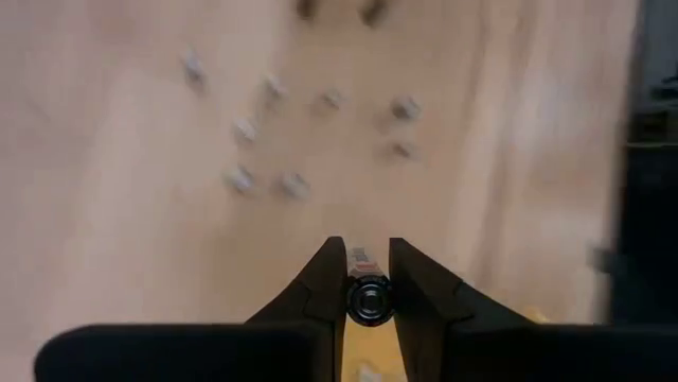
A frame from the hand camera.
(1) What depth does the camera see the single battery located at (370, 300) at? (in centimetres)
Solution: It's roughly 9.0 cm from the lens.
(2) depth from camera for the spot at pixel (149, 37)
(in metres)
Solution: 0.245 m.
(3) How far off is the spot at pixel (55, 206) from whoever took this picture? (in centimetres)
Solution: 22.3 cm, roughly.
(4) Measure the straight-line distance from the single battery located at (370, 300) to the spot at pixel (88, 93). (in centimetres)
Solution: Around 24.8 cm, point to point.
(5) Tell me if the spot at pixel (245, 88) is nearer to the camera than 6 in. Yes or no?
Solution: No.
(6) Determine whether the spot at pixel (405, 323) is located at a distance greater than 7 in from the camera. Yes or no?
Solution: No.
